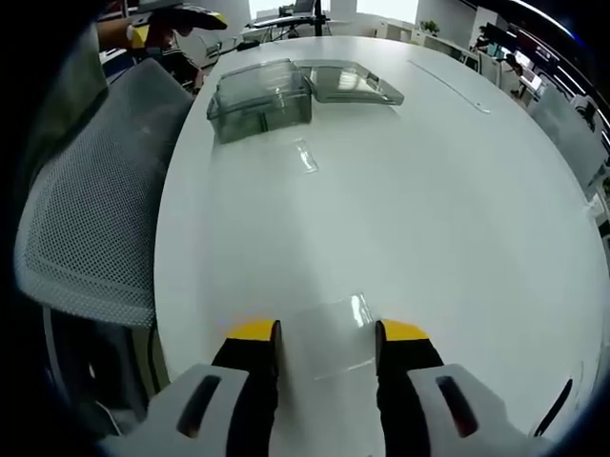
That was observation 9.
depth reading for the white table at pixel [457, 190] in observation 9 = 17 cm.
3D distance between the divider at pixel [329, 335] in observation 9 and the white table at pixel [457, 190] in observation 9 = 18 cm.
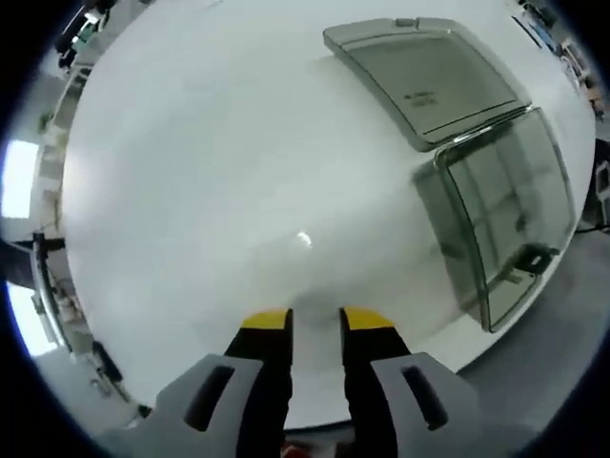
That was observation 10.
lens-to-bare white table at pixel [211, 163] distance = 14 cm.
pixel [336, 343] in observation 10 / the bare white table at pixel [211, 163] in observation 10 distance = 16 cm.
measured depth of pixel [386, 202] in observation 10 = 13 cm.
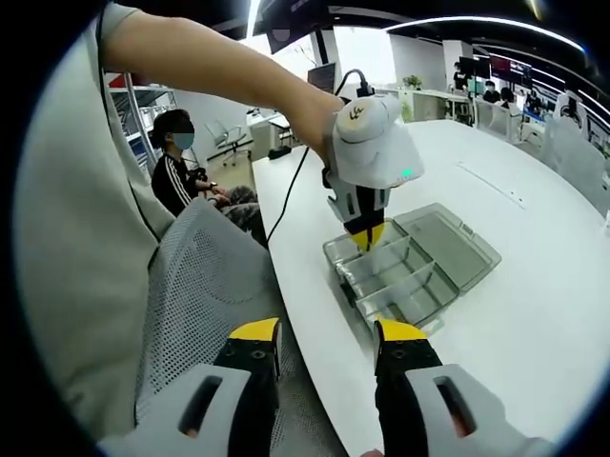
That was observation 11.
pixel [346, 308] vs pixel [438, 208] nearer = Pixel [346, 308].
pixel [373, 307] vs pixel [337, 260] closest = Pixel [373, 307].
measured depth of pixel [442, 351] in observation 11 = 18 cm.
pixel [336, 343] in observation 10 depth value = 13 cm.
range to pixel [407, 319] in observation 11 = 22 cm.
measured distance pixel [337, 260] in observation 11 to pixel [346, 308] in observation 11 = 8 cm.
